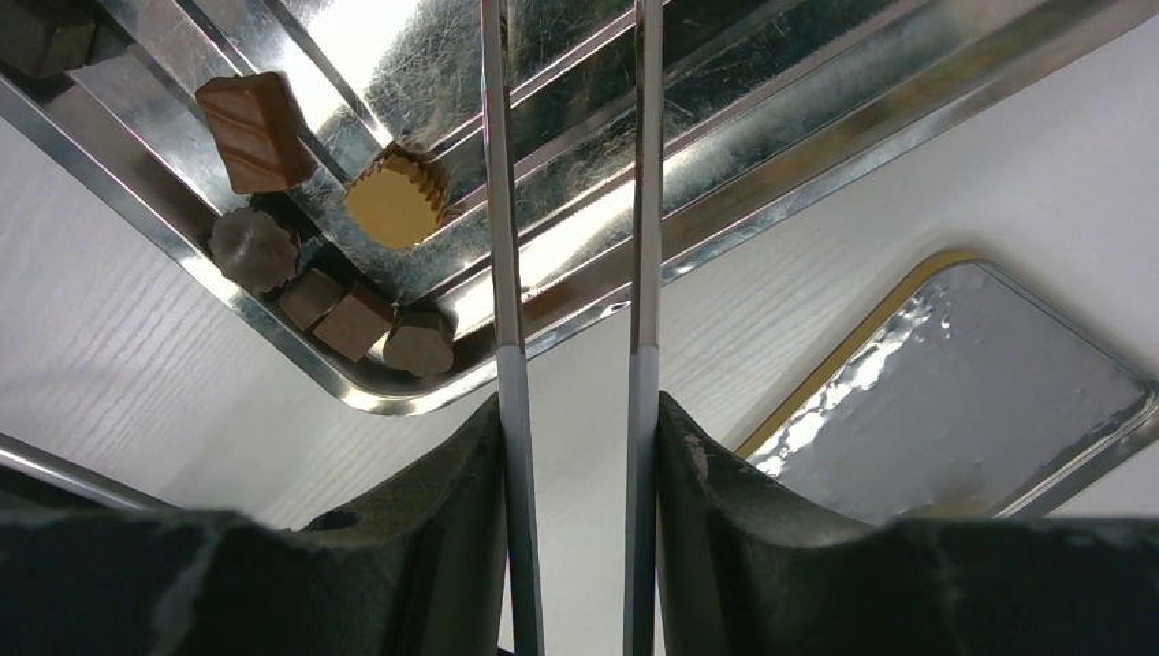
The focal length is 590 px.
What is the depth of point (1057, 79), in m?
0.204
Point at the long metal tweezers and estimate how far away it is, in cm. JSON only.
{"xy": [509, 388], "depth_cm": 12.6}
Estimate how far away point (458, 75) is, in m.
0.190
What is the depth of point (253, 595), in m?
0.036
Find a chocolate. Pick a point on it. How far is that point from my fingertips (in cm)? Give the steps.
Where the fingertips would meet: pixel (581, 404), depth ≈ 14.9 cm
Chocolate: pixel (252, 116), depth ≈ 17.7 cm
Ahead = object depth − fingertip depth = 17.7 − 14.9 = 2.8 cm
Right of the fingertips ≈ -10.0 cm
Down from the fingertips ≈ -8.3 cm
Straight-line distance = √(ahead² + right² + down²) = √(2.8² + (-10.0)² + (-8.3)²) = 13.3 cm
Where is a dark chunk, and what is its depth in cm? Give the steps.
Location: (420, 342)
Opposite edges: (387, 343), (453, 343)
Size in pixels = 453 − 387 = 66 px
Actual size ≈ 2.5 cm
Distance from the camera = focal length × actual size / size in pixels = 590 × 2.5 / 66 = 22.3 cm
